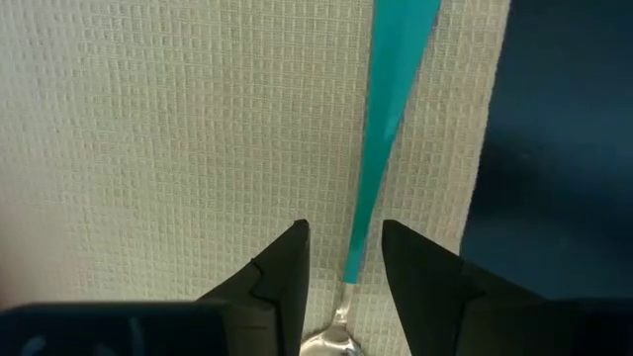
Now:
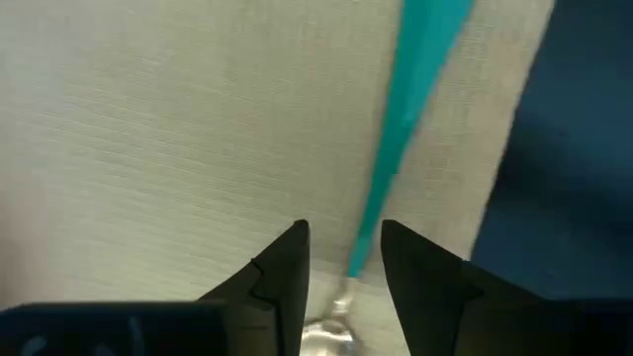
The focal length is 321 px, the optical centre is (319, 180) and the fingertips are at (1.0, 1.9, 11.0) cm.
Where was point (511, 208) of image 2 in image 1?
[497, 217]
